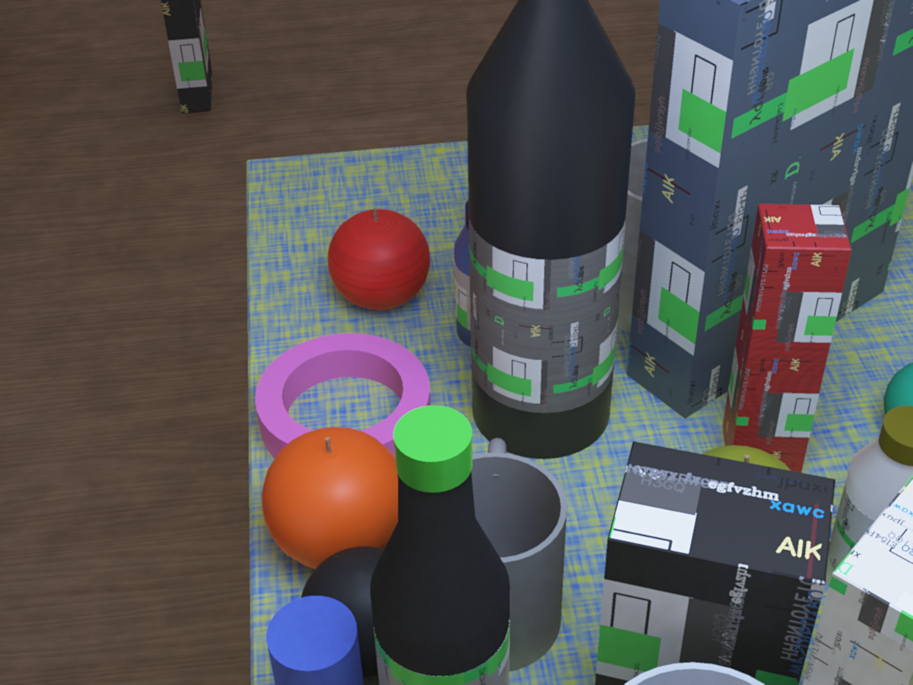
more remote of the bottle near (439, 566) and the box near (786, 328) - The box.
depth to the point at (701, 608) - 56 cm.
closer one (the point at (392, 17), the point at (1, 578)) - The point at (1, 578).
